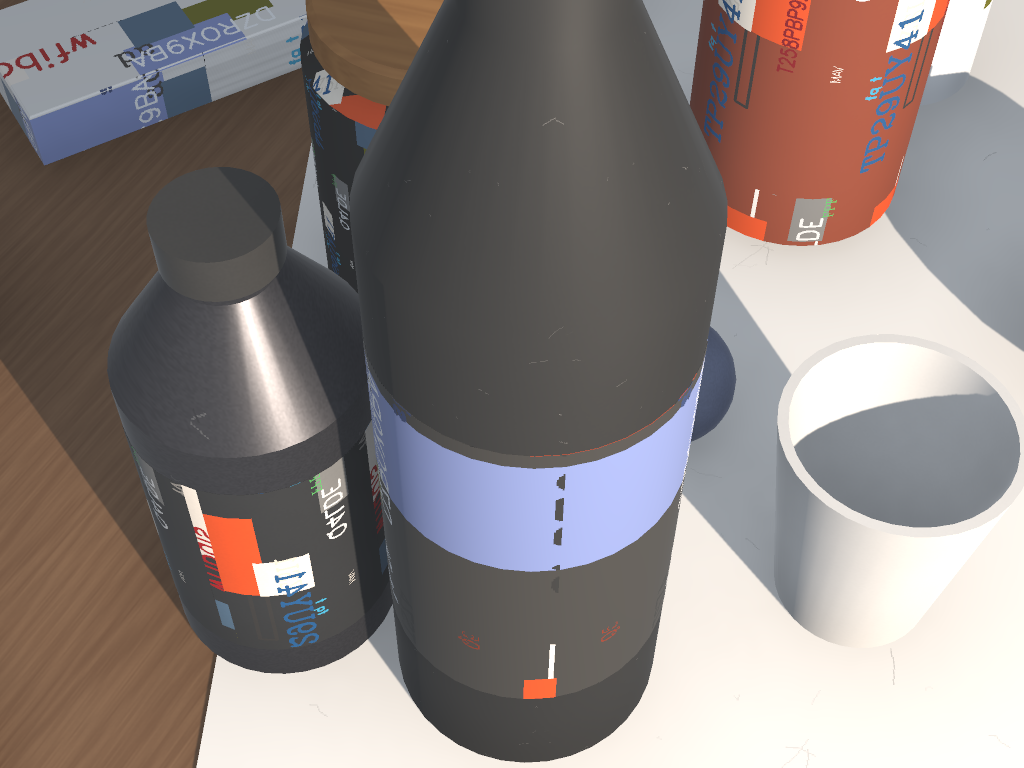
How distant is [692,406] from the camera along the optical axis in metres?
0.335

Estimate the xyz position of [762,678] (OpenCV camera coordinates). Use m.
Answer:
(0.073, 0.086, 0.445)

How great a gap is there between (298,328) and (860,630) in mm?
192

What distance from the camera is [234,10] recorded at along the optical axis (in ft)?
1.948

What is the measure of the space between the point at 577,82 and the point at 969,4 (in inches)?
13.97

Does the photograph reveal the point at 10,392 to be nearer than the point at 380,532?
No

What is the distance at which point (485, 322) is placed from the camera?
28.1cm

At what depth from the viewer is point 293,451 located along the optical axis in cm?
36.3

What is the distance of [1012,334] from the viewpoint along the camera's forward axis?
0.527 m

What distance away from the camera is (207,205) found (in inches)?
13.49

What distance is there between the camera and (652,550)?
0.364 meters

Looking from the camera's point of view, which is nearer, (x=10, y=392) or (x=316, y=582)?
(x=316, y=582)

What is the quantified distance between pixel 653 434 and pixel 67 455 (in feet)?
0.811

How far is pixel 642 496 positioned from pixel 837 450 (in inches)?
5.29

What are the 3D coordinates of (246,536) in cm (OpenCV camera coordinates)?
(-6.7, 3.9, 38.6)

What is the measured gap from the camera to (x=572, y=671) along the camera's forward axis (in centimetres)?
38.8

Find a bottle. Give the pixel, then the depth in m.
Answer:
(253, 429), 0.357 m

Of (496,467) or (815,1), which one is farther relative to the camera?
(815,1)
